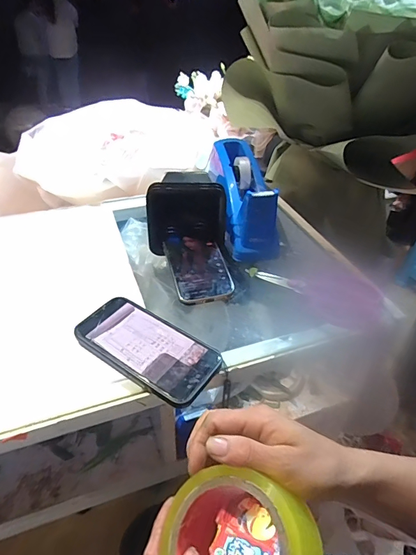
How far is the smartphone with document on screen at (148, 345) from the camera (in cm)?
41.0
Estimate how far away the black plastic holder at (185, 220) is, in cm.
52.3
